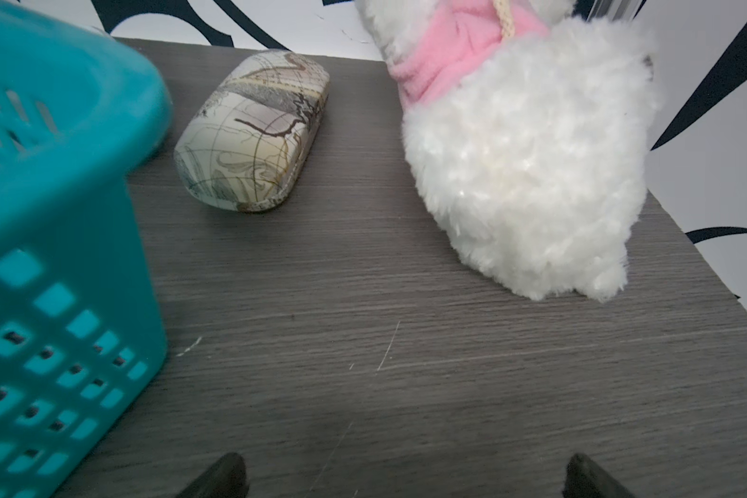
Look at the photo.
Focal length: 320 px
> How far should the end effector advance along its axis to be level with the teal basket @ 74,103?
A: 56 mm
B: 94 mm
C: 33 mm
C: 33 mm
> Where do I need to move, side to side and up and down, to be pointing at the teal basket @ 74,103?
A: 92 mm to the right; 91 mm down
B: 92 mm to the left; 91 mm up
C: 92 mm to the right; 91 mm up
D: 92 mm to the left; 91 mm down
B: 92 mm to the left; 91 mm up
